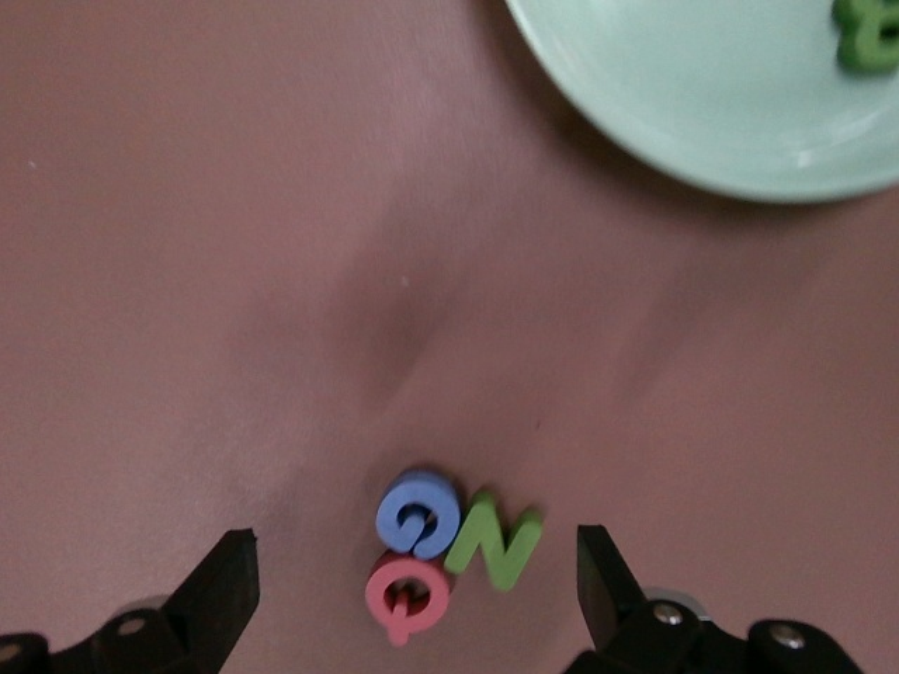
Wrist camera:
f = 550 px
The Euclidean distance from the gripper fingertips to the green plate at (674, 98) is 162mm.
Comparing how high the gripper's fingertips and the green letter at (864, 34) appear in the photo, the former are lower.
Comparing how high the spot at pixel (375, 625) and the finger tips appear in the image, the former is lower.
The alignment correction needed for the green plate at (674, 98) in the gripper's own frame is 84mm right and 136mm up.
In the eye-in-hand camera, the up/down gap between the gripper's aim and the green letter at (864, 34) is 155mm up.
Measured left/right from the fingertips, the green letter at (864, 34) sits 142mm right.
